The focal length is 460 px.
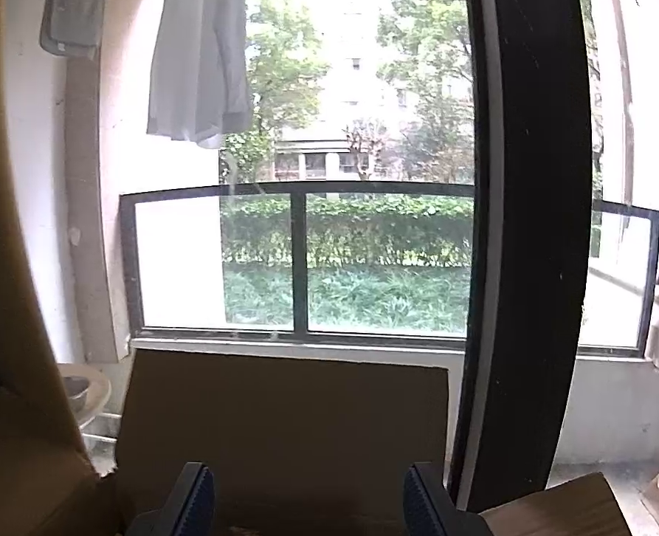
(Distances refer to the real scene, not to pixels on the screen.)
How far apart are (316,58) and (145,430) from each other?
1.64 meters

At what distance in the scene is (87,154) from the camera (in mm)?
1606

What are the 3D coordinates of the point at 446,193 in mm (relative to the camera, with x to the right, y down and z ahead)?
(448, -295, 1706)

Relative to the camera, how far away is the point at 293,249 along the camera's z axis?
179.8 centimetres

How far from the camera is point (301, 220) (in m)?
1.78

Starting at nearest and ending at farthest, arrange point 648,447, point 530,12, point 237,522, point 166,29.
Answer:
point 530,12, point 237,522, point 166,29, point 648,447

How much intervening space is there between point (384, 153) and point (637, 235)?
3.717ft

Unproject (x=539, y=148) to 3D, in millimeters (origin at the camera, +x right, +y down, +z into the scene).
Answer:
(134, -81, 266)

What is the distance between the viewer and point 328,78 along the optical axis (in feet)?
5.49

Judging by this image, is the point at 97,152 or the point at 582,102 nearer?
the point at 582,102

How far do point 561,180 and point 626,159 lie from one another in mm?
1898

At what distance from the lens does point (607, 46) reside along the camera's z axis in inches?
65.75

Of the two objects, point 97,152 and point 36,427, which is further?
point 97,152

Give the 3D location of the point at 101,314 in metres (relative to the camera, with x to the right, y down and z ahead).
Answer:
(-0.957, 0.168, 1.742)

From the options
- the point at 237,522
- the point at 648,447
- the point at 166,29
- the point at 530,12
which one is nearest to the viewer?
the point at 530,12

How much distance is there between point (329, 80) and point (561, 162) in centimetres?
156.5

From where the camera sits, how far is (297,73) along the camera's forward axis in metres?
1.68

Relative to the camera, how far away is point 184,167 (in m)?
1.80

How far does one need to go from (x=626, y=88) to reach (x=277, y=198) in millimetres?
1679

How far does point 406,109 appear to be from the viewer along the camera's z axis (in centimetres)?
167.1

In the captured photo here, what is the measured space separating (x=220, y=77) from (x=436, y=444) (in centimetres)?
91.1

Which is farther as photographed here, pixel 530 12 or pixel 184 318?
pixel 184 318

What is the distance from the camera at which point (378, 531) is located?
0.28 metres
